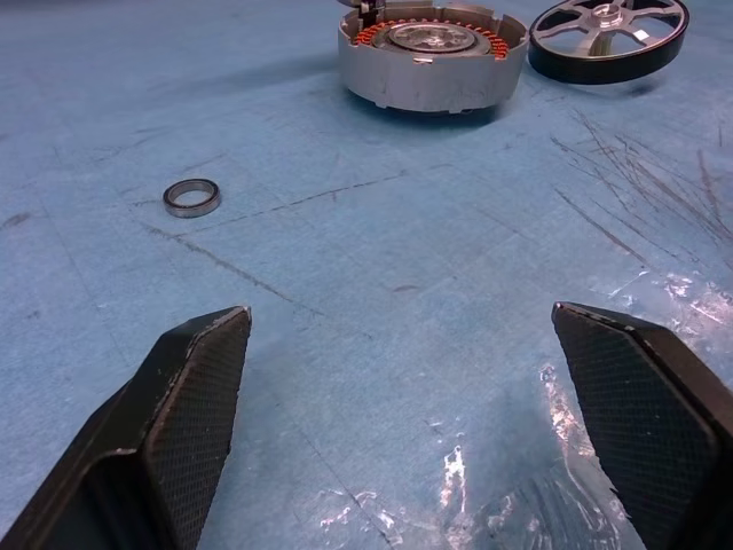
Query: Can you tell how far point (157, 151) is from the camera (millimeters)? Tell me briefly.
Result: The estimated depth of point (157, 151) from the camera is 199 mm.
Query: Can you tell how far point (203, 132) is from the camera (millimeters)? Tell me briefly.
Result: The estimated depth of point (203, 132) from the camera is 212 mm.
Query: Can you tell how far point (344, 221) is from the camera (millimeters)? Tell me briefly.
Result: The estimated depth of point (344, 221) from the camera is 166 mm.
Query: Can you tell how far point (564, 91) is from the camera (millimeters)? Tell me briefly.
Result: The estimated depth of point (564, 91) from the camera is 254 mm.
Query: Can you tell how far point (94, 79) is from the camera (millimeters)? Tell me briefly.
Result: The estimated depth of point (94, 79) from the camera is 253 mm.
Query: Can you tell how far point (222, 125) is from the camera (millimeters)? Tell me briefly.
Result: The estimated depth of point (222, 125) from the camera is 217 mm.
